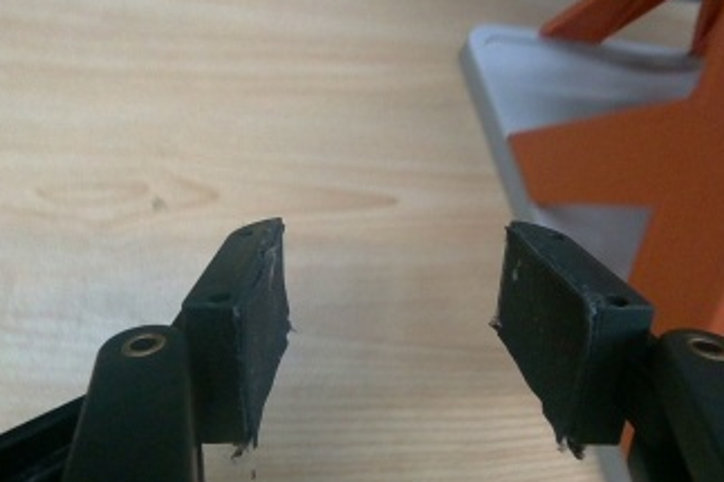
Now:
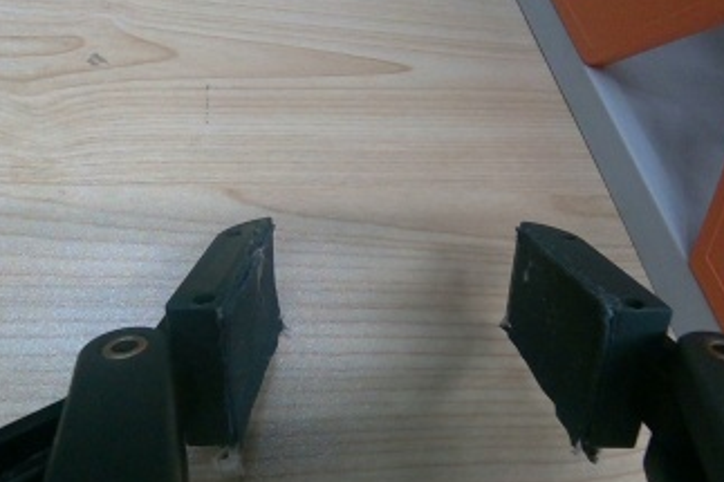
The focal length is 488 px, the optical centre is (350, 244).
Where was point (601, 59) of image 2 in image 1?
[544, 200]
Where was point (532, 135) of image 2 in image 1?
[490, 258]
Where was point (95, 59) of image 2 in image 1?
[157, 203]
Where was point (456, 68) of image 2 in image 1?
[433, 199]
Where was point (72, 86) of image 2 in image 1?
[142, 228]
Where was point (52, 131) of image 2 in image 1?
[130, 268]
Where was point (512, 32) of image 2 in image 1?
[479, 162]
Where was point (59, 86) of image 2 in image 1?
[132, 228]
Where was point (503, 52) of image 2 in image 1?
[471, 182]
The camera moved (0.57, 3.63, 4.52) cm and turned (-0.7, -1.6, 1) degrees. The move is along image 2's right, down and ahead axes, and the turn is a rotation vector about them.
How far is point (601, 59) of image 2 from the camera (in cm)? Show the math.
Match in image 1: (544, 200)
Lens distortion: small
Without the rotation = (544, 200) rotated by (0.7, 1.6, -1) degrees = (559, 190)
Parallax in y = 190 - 59 = 131 px
Pixels from centre = 190 - 244 = -54 px
Depth = (focal length * move down - pixels from centre * move ahead) / parallax = (488 * 3.63 - (-54) * 4.52) / 131 = (1771.44 - (-244.08)) / 131 = 2015.52 / 131 = 15.4 cm
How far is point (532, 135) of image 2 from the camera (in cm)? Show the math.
Match in image 1: (490, 258)
Lens distortion: small
Without the rotation = (490, 258) rotated by (0.7, 1.6, -1) degrees = (505, 250)
Parallax in y = 250 - 135 = 115 px
Pixels from centre = 250 - 244 = 6 px
Depth = (focal length * move down - pixels from centre * move ahead) / parallax = (488 * 3.63 - 6 * 4.52) / 115 = (1771.44 - 27.12) / 115 = 1744.32 / 115 = 15.2 cm
